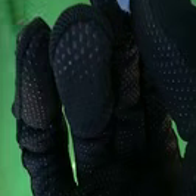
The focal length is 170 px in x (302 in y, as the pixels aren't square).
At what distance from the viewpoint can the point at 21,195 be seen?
789 millimetres

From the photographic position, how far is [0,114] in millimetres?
751

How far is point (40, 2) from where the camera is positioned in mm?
704

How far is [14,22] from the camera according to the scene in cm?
71.4

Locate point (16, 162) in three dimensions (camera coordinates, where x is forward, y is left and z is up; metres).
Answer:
(0.772, 0.347, -0.158)

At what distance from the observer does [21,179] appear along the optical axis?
0.779m

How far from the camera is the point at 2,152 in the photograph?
0.769 meters

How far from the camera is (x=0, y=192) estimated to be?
78.9 cm

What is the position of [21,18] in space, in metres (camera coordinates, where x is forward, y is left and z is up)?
(0.712, 0.305, 0.181)

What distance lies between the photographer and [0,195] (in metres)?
0.790

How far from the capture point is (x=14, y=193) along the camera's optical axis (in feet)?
2.586
